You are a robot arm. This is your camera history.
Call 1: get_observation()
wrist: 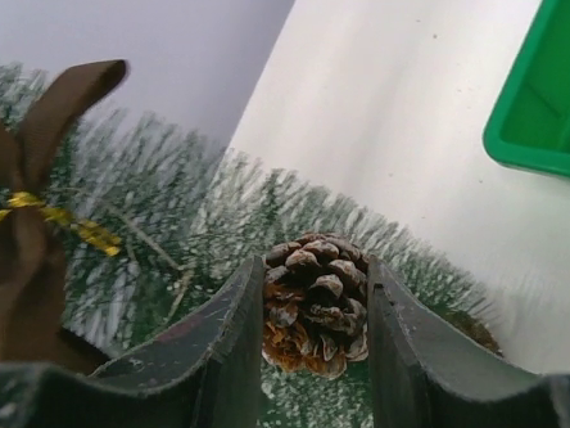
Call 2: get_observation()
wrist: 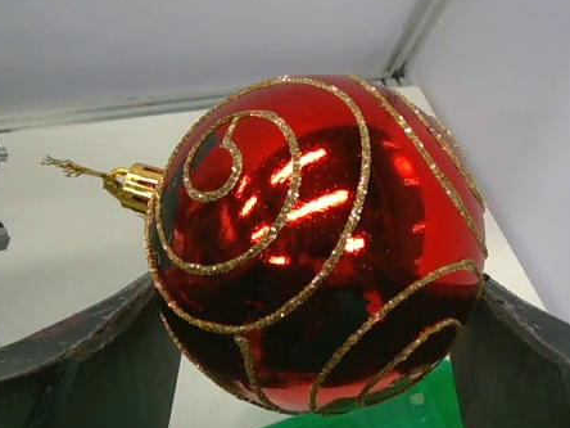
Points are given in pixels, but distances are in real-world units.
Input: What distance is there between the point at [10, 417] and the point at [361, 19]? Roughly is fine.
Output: 31 inches.
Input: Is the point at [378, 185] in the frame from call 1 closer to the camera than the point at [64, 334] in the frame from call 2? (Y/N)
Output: N.
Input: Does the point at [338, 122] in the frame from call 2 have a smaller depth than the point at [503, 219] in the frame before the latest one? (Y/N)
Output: Y.
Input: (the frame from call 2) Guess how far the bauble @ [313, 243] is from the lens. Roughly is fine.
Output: 3 inches.
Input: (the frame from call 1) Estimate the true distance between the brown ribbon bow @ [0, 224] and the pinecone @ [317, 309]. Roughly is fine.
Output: 3 inches.
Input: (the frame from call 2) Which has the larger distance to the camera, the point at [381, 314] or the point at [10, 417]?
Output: The point at [381, 314].
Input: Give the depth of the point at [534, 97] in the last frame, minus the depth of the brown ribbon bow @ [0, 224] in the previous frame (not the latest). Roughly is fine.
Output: 20 inches.
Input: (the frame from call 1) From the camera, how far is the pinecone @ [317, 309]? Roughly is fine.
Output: 6 inches.
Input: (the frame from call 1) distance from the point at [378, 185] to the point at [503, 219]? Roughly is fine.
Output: 5 inches.
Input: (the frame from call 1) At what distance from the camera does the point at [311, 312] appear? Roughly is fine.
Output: 6 inches.
